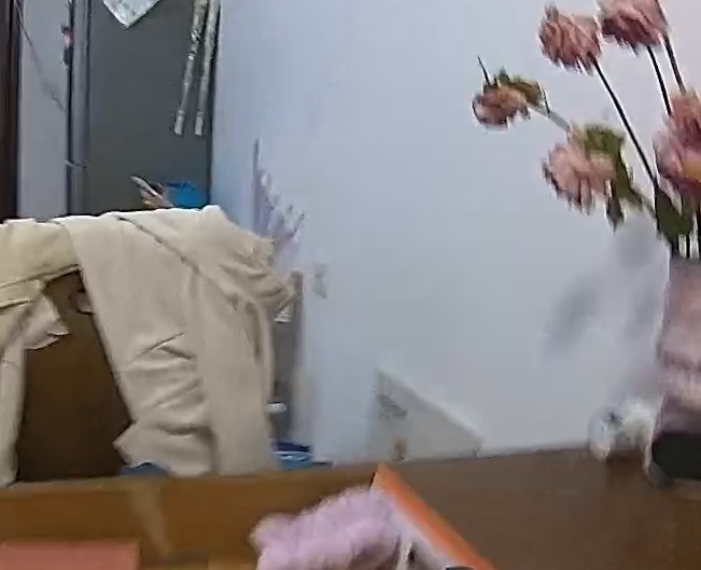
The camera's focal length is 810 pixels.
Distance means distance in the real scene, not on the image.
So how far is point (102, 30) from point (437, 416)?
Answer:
Approximately 2.16 metres.
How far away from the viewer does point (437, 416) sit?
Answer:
Close to 1.49 metres.
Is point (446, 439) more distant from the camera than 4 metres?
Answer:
nope
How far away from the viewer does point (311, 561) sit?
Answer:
About 0.53 metres from the camera.
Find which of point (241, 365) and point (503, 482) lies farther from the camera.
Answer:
My answer is point (241, 365).
